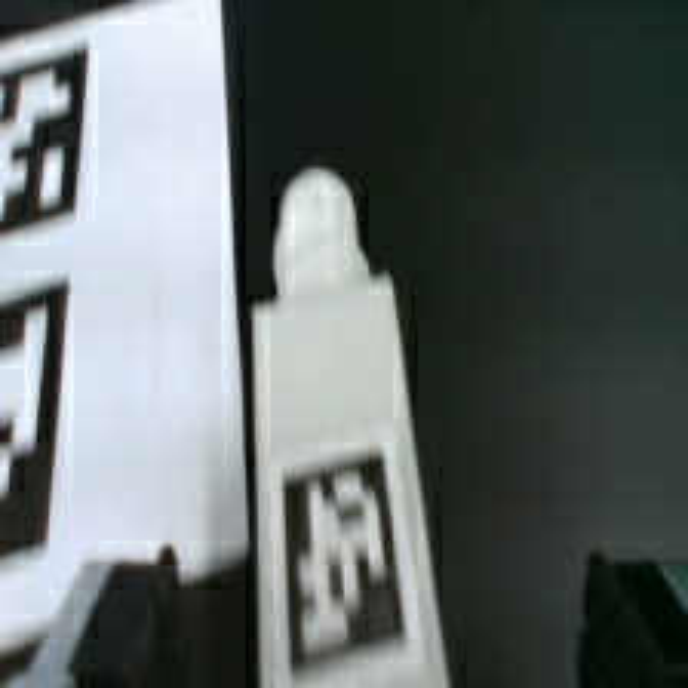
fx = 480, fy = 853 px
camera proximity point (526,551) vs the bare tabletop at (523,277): point (526,551)
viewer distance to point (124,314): 143 millimeters
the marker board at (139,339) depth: 140 millimeters
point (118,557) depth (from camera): 119 millimeters
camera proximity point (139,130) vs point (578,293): point (578,293)
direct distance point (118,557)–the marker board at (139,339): 37 millimeters
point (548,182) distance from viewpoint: 151 millimeters
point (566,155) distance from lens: 155 millimeters
